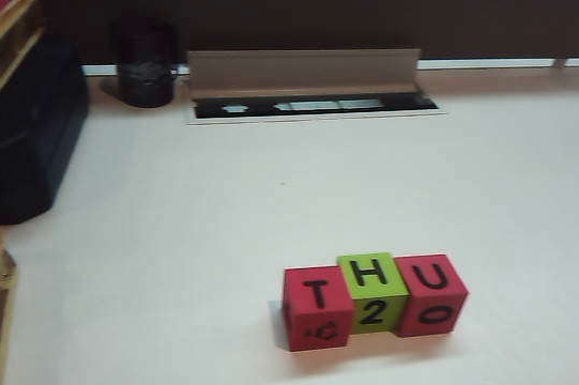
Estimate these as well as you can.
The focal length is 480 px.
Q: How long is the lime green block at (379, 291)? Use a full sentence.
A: The real-world length of the lime green block at (379, 291) comes to approximately 7.0 cm.
